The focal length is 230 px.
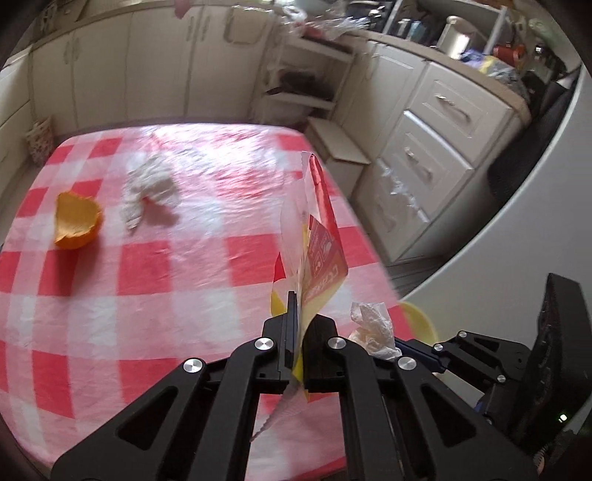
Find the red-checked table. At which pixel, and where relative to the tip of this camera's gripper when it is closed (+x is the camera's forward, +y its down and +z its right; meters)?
(167, 266), offset (0.053, -0.011, -0.116)

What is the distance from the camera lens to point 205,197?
24.8 centimetres

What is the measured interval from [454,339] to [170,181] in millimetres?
312

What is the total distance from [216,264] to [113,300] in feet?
0.35

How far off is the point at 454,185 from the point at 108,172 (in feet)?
2.50

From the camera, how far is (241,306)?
0.602ft

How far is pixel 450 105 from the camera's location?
1.508 feet

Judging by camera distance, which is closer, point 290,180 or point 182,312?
point 182,312

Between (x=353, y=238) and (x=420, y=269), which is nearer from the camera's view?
(x=353, y=238)

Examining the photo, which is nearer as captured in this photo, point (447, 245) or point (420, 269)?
point (447, 245)

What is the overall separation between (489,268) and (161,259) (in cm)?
53.3

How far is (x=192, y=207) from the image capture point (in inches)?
9.22

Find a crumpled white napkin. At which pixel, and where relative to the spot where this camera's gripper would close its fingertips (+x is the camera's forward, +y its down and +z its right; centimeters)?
[148,189], offset (7.5, -9.0, -15.7)

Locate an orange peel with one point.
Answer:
[76, 220]

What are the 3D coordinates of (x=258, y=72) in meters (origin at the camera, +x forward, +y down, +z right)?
(0.943, -0.875, -0.187)

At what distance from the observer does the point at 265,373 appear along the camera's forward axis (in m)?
0.07

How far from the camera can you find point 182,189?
0.25 metres

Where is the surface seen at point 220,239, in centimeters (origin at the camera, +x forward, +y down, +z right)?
(22.0, -0.1, -7.4)

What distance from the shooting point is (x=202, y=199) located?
0.24m

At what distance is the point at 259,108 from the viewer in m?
1.01
